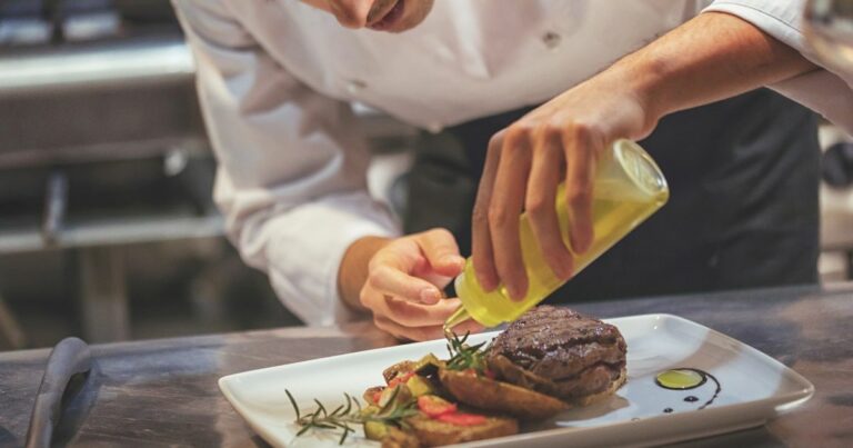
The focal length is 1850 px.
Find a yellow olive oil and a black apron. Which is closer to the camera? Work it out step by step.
Yellow olive oil: pixel (611, 222), depth ≈ 121.9 cm
Black apron: pixel (701, 216), depth ≈ 186.1 cm
Depths: 121.9 < 186.1
Closer to the camera: yellow olive oil
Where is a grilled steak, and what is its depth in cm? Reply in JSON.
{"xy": [560, 354], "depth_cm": 129.7}
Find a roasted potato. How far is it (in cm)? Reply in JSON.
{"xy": [499, 396], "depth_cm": 124.4}
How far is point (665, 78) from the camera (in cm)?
131.4
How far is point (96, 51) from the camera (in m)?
2.519
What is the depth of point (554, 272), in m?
1.230
